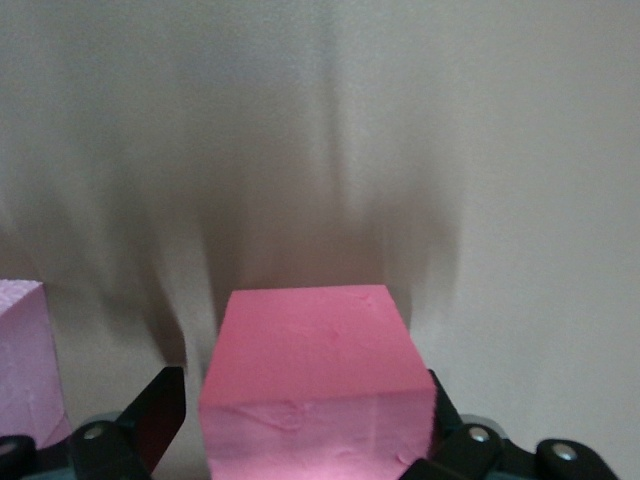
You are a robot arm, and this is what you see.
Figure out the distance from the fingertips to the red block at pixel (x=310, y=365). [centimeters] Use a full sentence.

The red block at pixel (x=310, y=365) is located 6.6 cm from the end effector's fingertips.

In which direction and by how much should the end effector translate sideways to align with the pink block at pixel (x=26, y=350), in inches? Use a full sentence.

In the left-right direction, the pink block at pixel (x=26, y=350) is displaced from the claw by 3.6 in to the left.

